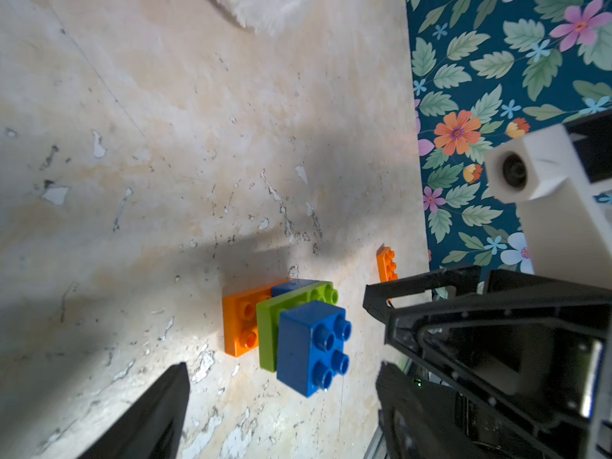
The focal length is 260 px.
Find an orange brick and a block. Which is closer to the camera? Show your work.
Orange brick: pixel (240, 305), depth ~ 15.0 cm
Block: pixel (313, 326), depth ~ 11.7 cm
Comparison: 11.7 < 15.0
Closer: block
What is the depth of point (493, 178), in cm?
14.3
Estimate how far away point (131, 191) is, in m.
0.118
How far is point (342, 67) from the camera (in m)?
0.295
